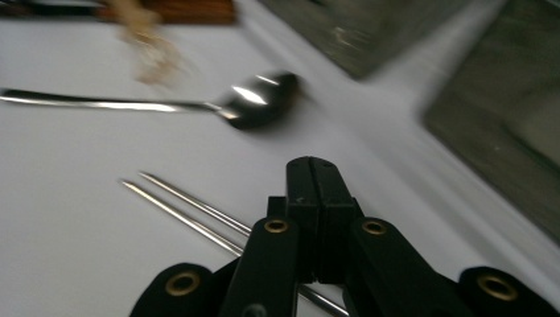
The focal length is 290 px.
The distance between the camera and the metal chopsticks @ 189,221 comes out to 135 millimeters.
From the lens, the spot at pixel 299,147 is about 152 millimeters away.
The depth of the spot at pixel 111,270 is 126 millimeters.
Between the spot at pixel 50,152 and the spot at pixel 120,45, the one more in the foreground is the spot at pixel 50,152.
